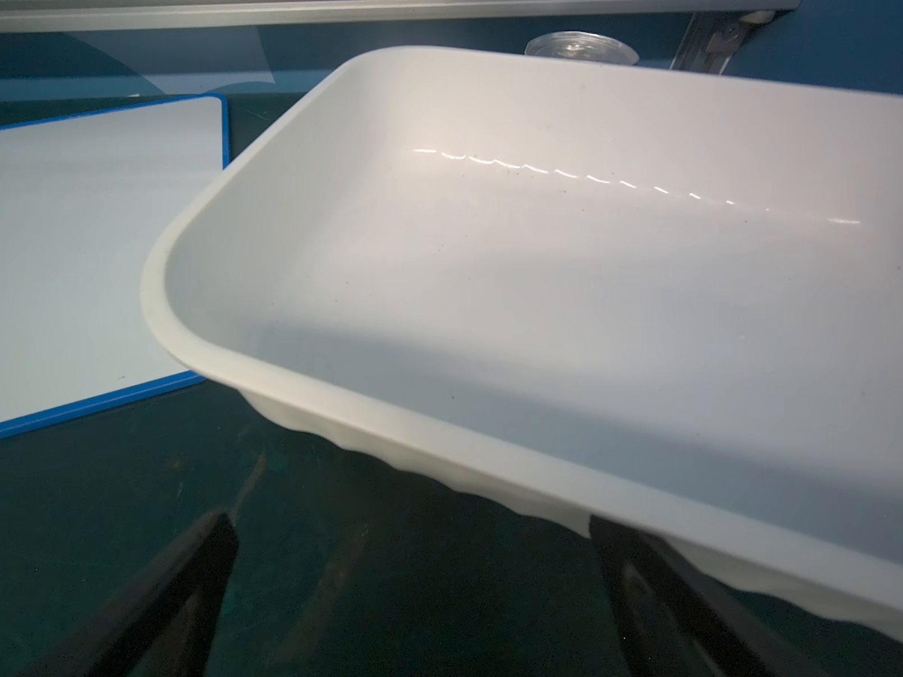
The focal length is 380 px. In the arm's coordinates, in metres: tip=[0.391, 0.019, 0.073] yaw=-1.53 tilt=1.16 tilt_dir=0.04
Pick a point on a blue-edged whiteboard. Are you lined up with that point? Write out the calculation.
Blue-edged whiteboard: pixel (38, 263)
Going straight down, the gripper lands at: (407, 579)
Offset right in the picture ≈ -0.231 m
Offset up in the picture ≈ 0.152 m
Picture right, in the arm's axes = (cos(yaw), sin(yaw)) = (cos(-1.53), sin(-1.53)) = (0.041, -0.999)
Picture up, in the arm's axes = (-sin(yaw), cos(yaw)) = (0.999, 0.041)
Move = offset right · picture right + offset up · picture up = -0.231 · (0.041, -0.999) + 0.152 · (0.999, 0.041) = (0.142, 0.237) m
New position = tip + move = (0.391, 0.019) + (0.142, 0.237) = (0.533, 0.256) m
Distance to move = √(0.142² + 0.237²) = 0.276 m
Lined up (within 0.02 m)? 0.276 ≥ 0.02, so no
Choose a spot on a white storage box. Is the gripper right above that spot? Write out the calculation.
White storage box: pixel (566, 263)
Going straight down, the gripper lands at: (407, 579)
Offset right in the picture ≈ 0.091 m
Offset up in the picture ≈ 0.143 m
Picture right, in the arm's axes = (cos(yaw), sin(yaw)) = (cos(-1.53), sin(-1.53)) = (0.041, -0.999)
Picture up, in the arm's axes = (-sin(yaw), cos(yaw)) = (0.999, 0.041)
Move = offset right · picture right + offset up · picture up = 0.091 · (0.041, -0.999) + 0.143 · (0.999, 0.041) = (0.147, -0.085) m
New position = tip + move = (0.391, 0.019) + (0.147, -0.085) = (0.538, -0.066) m
Distance to move = √(0.147² + (-0.085)²) = 0.170 m
Lined up (within 0.02 m)? 0.170 ≥ 0.02, so no
